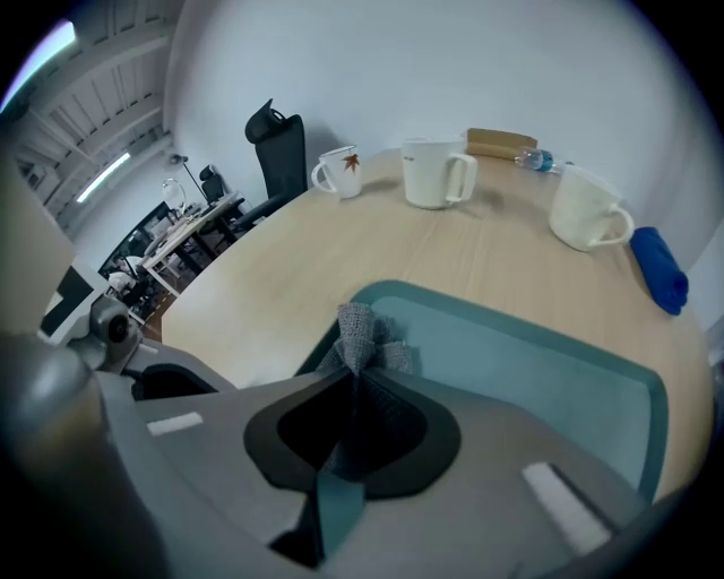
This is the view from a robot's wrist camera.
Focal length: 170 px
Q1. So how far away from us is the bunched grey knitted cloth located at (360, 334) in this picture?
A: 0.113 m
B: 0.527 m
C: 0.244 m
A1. A

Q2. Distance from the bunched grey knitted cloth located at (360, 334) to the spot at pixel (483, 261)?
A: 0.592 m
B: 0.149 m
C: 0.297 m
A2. B

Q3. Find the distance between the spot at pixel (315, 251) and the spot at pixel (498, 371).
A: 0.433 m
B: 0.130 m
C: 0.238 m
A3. C

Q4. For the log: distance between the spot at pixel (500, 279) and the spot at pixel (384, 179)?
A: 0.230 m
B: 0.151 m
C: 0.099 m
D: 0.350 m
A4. D

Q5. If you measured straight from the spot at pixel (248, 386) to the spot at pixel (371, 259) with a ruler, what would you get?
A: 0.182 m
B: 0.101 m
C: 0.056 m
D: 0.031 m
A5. A

